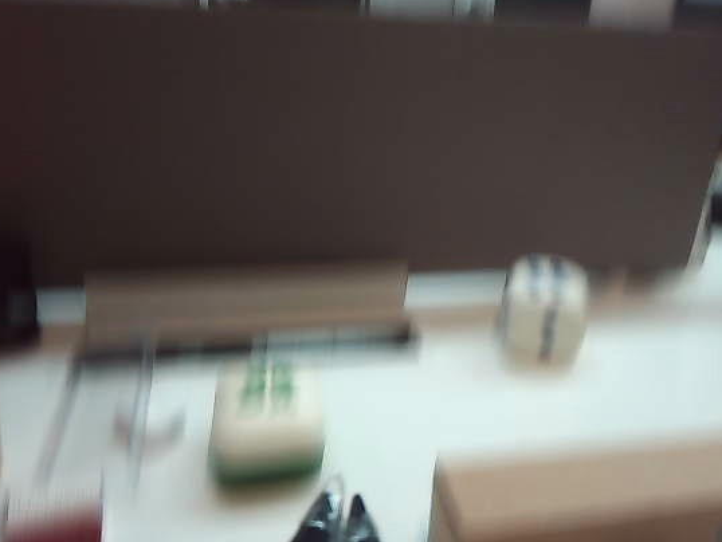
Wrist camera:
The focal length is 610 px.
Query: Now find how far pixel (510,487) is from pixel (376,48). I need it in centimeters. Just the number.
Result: 47.7
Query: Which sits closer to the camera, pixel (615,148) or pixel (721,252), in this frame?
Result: pixel (615,148)
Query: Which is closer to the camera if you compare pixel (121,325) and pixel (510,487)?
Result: pixel (510,487)
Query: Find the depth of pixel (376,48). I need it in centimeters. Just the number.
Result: 66.5
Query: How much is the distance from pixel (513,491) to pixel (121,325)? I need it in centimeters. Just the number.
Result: 50.4
